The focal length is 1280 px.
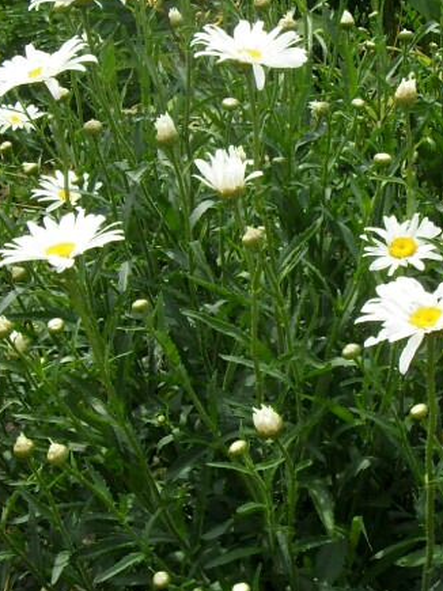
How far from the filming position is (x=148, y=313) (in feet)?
5.21

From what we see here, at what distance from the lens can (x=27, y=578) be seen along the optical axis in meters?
2.09

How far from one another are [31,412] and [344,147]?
2.03 ft

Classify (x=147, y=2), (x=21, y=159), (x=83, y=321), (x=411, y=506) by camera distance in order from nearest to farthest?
(x=83, y=321)
(x=411, y=506)
(x=147, y=2)
(x=21, y=159)

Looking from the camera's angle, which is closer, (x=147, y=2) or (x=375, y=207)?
(x=375, y=207)

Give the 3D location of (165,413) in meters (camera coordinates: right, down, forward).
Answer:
(-0.07, 0.16, 1.74)

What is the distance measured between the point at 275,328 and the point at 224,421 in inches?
5.5

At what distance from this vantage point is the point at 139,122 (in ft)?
6.62

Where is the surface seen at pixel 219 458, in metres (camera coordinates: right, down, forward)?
(0.00, 0.22, 1.75)

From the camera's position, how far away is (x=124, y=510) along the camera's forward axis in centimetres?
160

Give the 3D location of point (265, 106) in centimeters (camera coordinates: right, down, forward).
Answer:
(6, -28, 188)

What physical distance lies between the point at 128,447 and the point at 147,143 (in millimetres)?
583

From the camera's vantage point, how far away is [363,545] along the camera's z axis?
5.86 feet

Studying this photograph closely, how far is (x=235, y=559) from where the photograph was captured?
1641 millimetres

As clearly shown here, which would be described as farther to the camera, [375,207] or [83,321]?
[375,207]

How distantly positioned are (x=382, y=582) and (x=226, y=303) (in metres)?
0.42

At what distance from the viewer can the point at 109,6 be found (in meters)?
3.37

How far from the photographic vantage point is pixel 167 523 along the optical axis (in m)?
1.64

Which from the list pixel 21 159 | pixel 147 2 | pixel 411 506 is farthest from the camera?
pixel 21 159

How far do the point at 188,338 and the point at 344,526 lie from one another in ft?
1.09

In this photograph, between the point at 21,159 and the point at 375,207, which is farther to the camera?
the point at 21,159

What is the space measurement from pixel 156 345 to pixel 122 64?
90 cm

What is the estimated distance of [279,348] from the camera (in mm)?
1691
